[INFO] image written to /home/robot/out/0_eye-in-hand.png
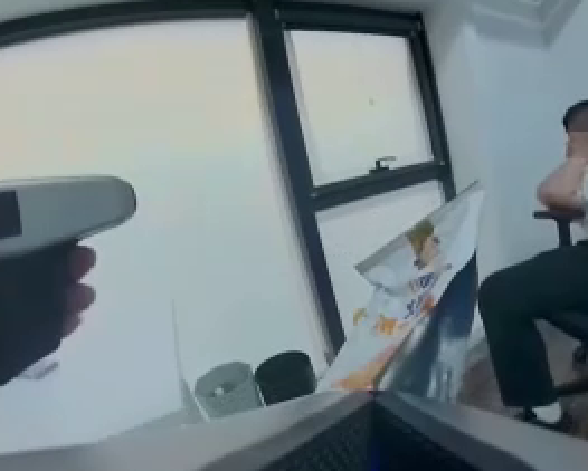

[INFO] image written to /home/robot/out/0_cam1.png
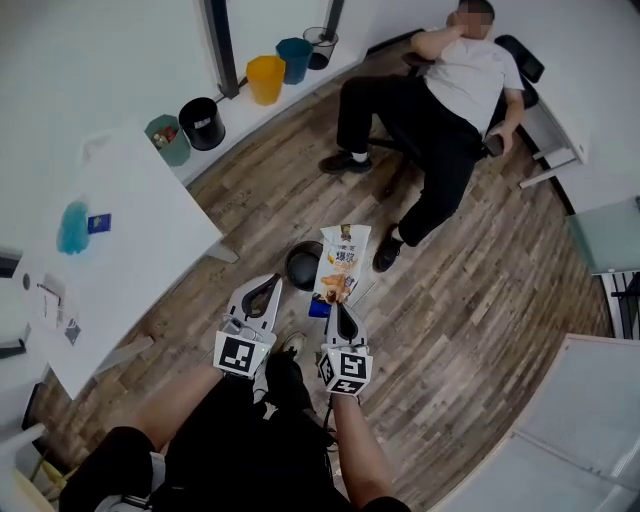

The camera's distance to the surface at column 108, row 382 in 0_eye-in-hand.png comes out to 119 cm.
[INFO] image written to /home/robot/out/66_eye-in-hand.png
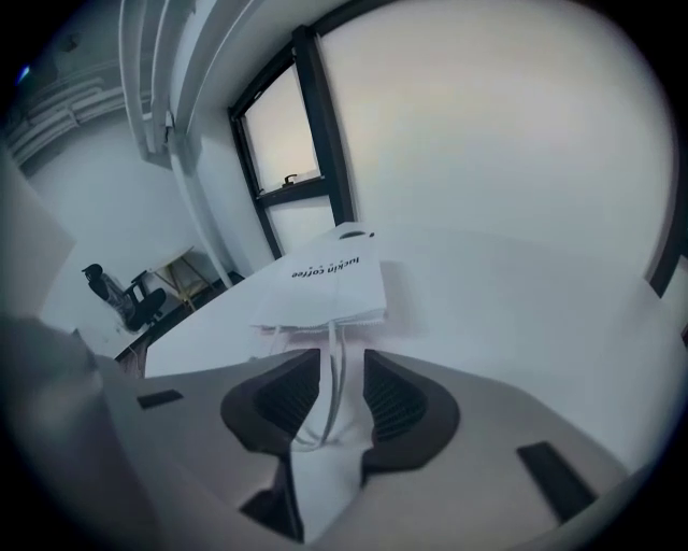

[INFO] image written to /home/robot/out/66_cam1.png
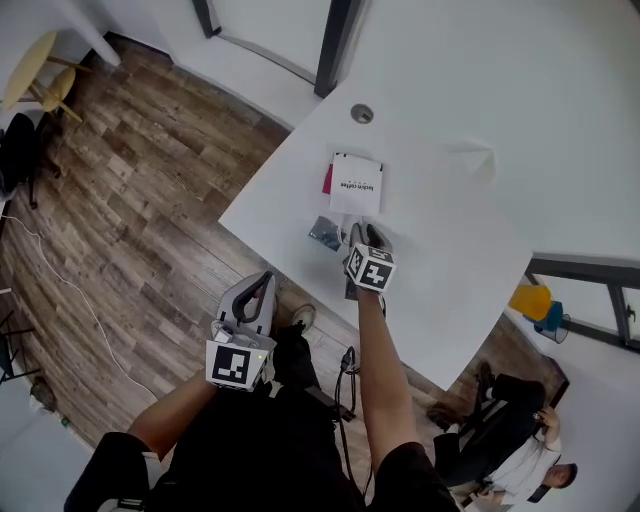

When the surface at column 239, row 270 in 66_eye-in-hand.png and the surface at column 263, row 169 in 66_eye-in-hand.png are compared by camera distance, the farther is the surface at column 239, row 270 in 66_eye-in-hand.png.
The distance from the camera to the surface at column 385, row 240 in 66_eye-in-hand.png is 33 cm.
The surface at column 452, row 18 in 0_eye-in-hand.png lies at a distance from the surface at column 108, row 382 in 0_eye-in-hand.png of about 221 cm.
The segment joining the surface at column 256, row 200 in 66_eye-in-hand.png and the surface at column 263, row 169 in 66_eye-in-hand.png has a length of 28 cm.
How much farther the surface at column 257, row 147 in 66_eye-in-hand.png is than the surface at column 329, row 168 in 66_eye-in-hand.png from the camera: 27 cm.
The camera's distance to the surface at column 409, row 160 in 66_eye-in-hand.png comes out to 54 cm.
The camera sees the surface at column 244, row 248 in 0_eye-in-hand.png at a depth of 137 cm.
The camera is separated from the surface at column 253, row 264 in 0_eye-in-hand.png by 139 cm.
